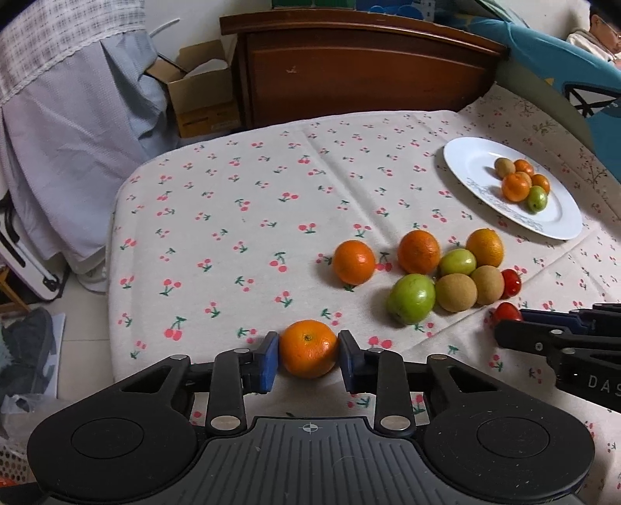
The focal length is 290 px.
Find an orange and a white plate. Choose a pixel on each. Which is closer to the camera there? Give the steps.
Orange: at (307, 346), depth: about 13.5 cm
White plate: at (470, 156), depth: about 31.6 cm
Comparison: 13.5 < 31.6
Answer: orange
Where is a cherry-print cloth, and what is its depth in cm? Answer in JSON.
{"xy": [227, 230], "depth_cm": 23.1}
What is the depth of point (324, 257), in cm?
21.4
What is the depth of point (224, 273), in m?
0.203
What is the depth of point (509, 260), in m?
0.214
